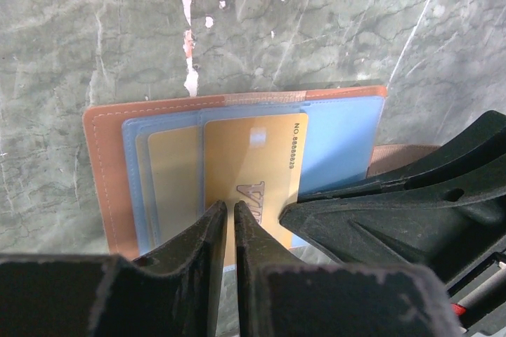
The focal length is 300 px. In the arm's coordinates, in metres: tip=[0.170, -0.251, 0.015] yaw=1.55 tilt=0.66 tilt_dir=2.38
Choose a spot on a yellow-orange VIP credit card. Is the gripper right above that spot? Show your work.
Yellow-orange VIP credit card: at (254, 145)
Where the gripper would land: (217, 195)
Error right in the picture ≈ 0.015 m
Error up in the picture ≈ 0.027 m
Picture right, in the arm's axes = (cos(yaw), sin(yaw)) = (cos(1.55), sin(1.55)) = (0.021, 1.000)
Picture up, in the arm's axes = (-sin(yaw), cos(yaw)) = (-1.000, 0.021)
Move = error right × picture right + error up × picture up = 0.015 × (0.021, 1.000) + 0.027 × (-1.000, 0.021) = (-0.027, 0.016) m
New position = tip + move = (0.170, -0.251) + (-0.027, 0.016) = (0.143, -0.235) m
Distance to move = √((-0.027)² + 0.016²) = 0.031 m
Lined up (within 0.02 m)? 0.031 ≥ 0.02, so no
